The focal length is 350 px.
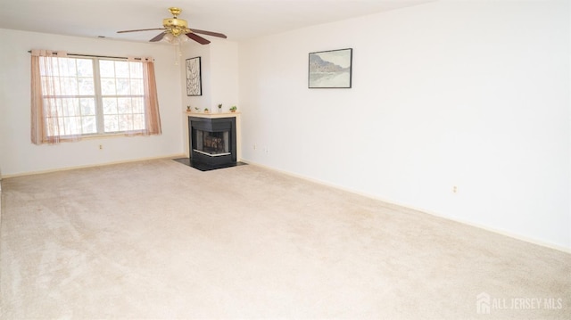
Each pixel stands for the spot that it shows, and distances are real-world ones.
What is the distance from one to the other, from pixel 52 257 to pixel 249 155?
430 cm

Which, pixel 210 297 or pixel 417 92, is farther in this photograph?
pixel 417 92

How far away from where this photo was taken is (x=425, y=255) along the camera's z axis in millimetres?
3057

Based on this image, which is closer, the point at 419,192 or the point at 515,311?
the point at 515,311

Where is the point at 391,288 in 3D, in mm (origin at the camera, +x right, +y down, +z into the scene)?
(760, 924, 2545)

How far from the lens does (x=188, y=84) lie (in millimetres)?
7312

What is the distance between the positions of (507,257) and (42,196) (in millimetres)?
5472

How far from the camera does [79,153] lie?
6.52 meters

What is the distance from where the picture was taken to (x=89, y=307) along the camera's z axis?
7.59 feet

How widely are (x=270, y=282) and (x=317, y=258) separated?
544 millimetres

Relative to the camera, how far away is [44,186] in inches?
208

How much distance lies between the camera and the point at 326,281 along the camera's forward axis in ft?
8.69

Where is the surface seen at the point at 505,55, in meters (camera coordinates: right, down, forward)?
(2.09, -0.99, 3.37)

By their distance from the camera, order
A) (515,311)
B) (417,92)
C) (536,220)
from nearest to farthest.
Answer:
(515,311) → (536,220) → (417,92)

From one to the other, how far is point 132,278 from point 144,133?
5031 millimetres

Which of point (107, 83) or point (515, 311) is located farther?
point (107, 83)

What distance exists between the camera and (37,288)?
8.28 feet

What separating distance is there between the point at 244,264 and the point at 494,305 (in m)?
1.82

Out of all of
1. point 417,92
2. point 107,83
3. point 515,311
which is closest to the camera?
point 515,311

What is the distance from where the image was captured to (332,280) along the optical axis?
2.66m

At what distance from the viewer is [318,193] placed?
4.95 meters

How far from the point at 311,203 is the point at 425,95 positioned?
1862mm

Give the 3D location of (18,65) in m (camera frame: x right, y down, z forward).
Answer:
(-4.34, -1.54, 5.75)
